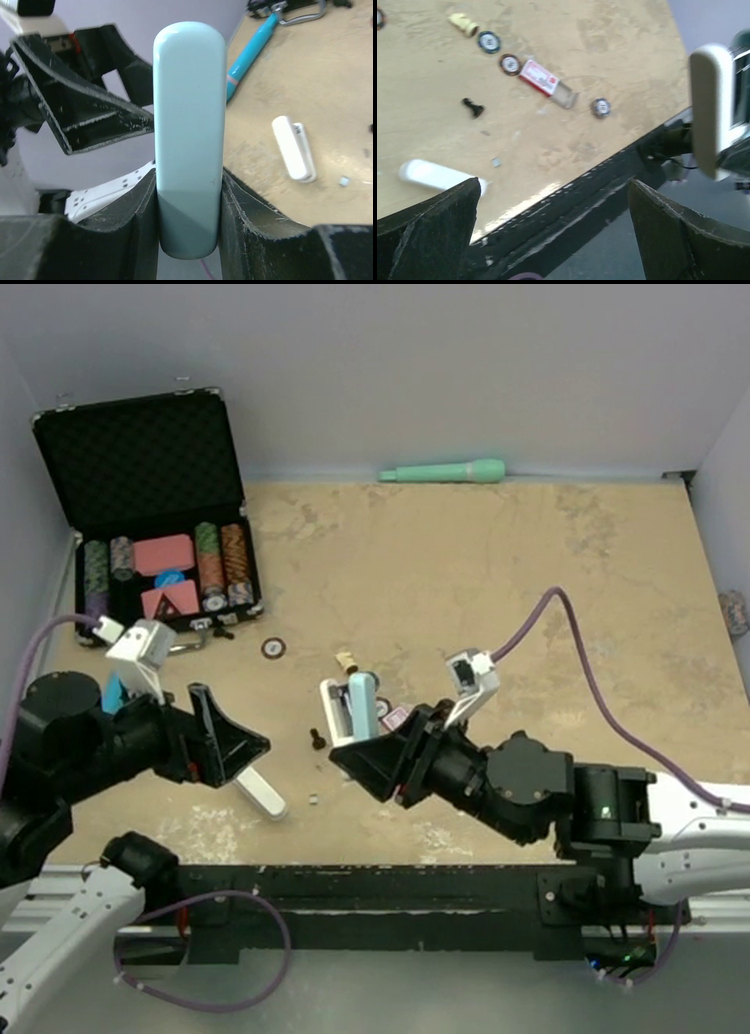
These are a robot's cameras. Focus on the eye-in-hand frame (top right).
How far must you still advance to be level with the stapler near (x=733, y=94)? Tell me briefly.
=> Roughly 4.2 cm ahead of the tips.
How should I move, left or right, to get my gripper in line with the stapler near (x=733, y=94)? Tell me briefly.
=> Right!
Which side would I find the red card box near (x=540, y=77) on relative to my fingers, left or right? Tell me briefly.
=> Hmm, left.
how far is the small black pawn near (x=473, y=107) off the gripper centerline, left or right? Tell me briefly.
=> 13.4 cm to the left.
